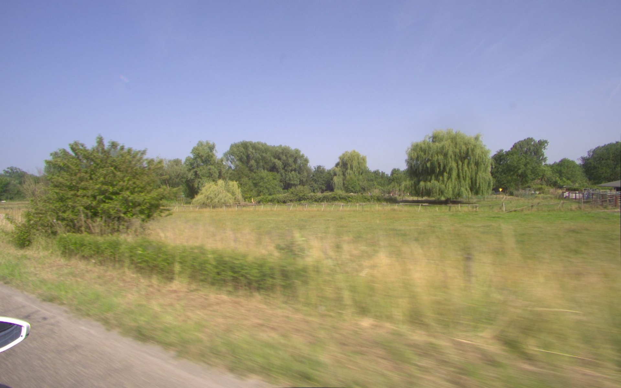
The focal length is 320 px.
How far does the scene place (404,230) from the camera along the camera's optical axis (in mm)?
24090

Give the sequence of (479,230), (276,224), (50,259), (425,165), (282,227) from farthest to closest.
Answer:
(425,165) → (276,224) → (282,227) → (479,230) → (50,259)

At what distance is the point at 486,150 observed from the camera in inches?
2120

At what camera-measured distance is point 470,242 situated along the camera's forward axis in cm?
1768

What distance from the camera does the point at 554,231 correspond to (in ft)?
73.5

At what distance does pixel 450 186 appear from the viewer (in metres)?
54.1

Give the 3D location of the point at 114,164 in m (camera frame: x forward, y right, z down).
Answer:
(10.71, -6.62, -1.16)

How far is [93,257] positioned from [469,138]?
58625 mm

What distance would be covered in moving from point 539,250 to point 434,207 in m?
40.7

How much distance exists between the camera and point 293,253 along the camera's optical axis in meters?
6.54

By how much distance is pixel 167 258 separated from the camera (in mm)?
6664

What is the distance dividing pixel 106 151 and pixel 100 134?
674mm

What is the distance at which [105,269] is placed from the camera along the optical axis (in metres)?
7.63

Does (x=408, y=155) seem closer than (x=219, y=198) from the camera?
Yes

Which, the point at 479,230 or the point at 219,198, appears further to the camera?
the point at 219,198

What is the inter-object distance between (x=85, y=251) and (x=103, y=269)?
1.46m

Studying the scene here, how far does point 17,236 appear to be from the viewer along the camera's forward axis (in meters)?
10.6

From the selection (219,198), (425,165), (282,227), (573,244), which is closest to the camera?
(573,244)

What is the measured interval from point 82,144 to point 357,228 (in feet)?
64.5

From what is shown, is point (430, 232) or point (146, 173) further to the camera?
point (430, 232)

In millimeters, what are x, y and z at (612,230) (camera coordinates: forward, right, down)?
(21828, 20700, 1998)

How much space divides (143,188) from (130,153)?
4.24ft

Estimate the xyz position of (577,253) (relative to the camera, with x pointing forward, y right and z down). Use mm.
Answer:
(14780, 12402, 2379)
